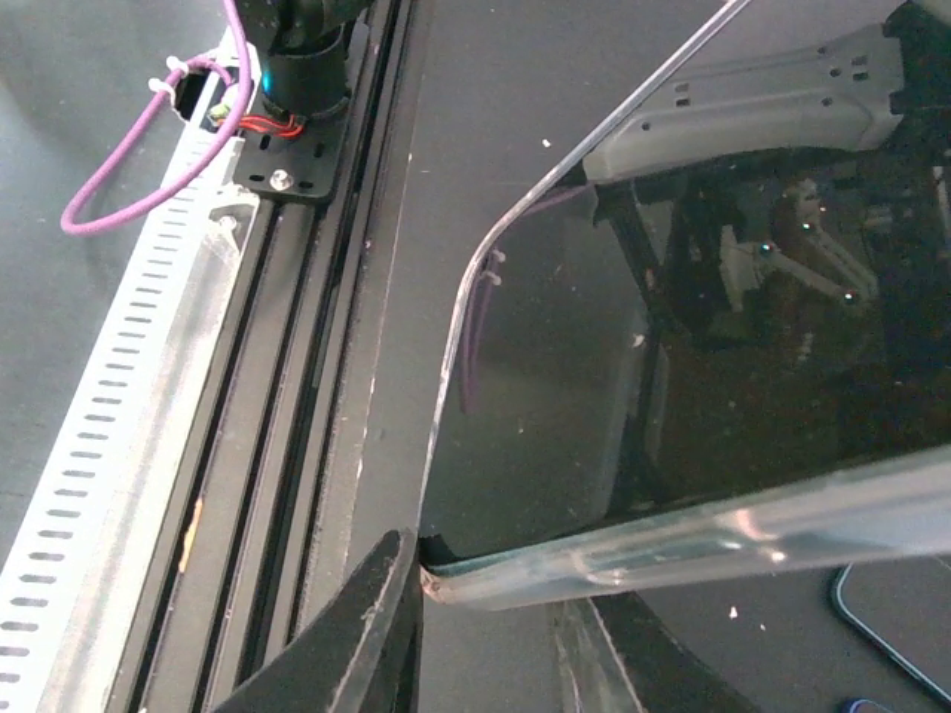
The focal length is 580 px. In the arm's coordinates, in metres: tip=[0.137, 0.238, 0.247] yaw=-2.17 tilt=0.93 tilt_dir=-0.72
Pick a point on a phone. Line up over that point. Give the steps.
Phone: pixel (896, 602)
Going straight down, the gripper lands at: (408, 622)
Gap right in the image ≈ 0.285 m
Gap up in the image ≈ 0.013 m
Image right, in the arm's axes = (cos(yaw), sin(yaw)) = (cos(-2.17), sin(-2.17)) = (-0.564, -0.826)
Image up, in the arm's axes = (-sin(yaw), cos(yaw)) = (0.826, -0.564)
Move = gap right * image right + gap up * image up = 0.285 * (-0.564, -0.826) + 0.013 * (0.826, -0.564) = (-0.150, -0.243) m
New position = tip + move = (0.137, 0.238) + (-0.150, -0.243) = (-0.013, -0.005) m
Distance to move = sqrt((-0.150)^2 + (-0.243)^2) = 0.286 m
Lined up already (within 0.02 m)? 0.286 >= 0.02, so no
